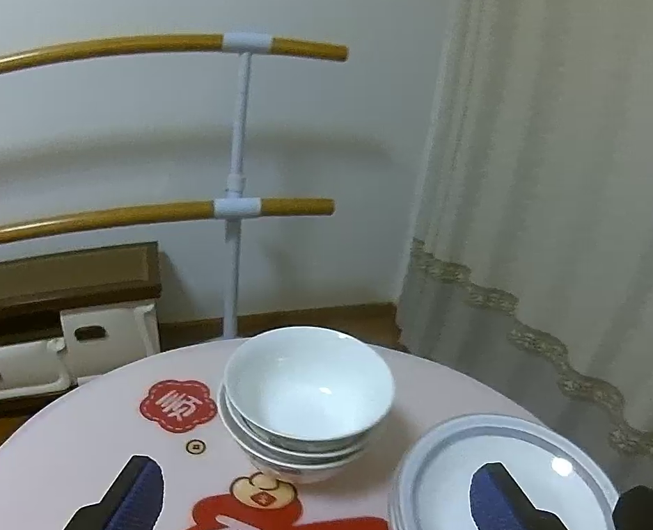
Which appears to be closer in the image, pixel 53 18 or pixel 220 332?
pixel 53 18

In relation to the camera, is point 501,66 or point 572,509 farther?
point 501,66

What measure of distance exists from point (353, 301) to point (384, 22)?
3.906 ft

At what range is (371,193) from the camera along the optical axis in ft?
5.66

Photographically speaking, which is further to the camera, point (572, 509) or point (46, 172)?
point (46, 172)

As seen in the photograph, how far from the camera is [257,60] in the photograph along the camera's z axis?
4.408 feet

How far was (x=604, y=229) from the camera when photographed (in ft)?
2.99

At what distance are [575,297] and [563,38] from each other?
720 mm

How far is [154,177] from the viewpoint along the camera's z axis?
4.452ft

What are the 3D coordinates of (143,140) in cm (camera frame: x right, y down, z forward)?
(-58.6, -43.1, 129.4)

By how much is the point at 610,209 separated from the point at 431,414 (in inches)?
32.37

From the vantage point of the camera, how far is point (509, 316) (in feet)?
4.04

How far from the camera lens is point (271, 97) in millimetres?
1421

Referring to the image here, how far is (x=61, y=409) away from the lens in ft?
1.15

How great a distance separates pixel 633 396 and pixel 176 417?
986mm

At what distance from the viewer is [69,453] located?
1.002 feet

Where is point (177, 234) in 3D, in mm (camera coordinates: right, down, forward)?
(-523, -122, 1471)

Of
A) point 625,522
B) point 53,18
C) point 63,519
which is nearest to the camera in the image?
point 625,522

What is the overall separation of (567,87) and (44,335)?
5.306 feet

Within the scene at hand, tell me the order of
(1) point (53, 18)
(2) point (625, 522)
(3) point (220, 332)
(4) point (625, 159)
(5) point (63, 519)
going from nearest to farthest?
1. (2) point (625, 522)
2. (5) point (63, 519)
3. (4) point (625, 159)
4. (1) point (53, 18)
5. (3) point (220, 332)

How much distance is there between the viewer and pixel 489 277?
1305 mm

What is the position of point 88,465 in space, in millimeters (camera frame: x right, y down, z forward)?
(-204, 162, 298)

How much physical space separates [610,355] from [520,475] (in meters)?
0.79
